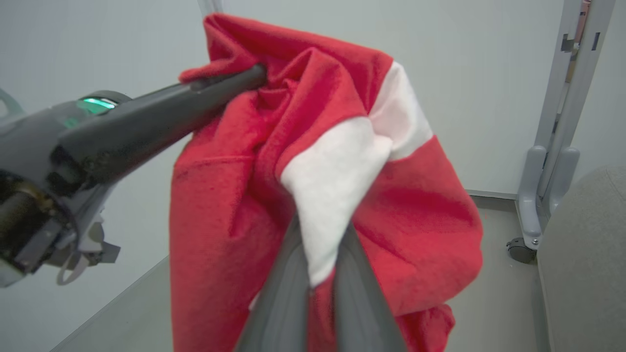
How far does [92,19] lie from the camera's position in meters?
0.54

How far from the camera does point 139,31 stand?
620mm

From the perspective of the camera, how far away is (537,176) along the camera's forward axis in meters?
0.63

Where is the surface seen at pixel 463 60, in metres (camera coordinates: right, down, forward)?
(0.388, -0.292, 0.596)

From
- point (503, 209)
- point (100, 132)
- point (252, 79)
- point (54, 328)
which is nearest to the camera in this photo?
point (100, 132)

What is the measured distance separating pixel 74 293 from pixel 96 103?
75.0 cm

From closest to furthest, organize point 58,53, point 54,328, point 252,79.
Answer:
point 252,79, point 58,53, point 54,328

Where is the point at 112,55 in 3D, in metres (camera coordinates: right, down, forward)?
(-0.502, -0.303, 0.581)

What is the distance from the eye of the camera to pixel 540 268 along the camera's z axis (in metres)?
0.44

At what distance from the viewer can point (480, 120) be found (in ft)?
2.11

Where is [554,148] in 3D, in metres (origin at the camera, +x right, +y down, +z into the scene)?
(0.621, -0.070, 0.587)

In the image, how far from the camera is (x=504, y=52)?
0.55m

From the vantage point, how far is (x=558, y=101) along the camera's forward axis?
0.54 metres

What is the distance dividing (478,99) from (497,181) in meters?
0.26

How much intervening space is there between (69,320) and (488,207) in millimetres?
1249

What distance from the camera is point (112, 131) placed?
0.265ft

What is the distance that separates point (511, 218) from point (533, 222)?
115 millimetres

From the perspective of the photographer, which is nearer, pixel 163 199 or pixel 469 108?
pixel 469 108

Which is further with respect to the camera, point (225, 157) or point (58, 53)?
point (58, 53)

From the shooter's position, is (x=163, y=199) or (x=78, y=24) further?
(x=163, y=199)

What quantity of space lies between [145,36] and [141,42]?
0.02 metres

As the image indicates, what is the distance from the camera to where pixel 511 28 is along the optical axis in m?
0.52

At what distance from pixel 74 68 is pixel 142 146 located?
0.70 m
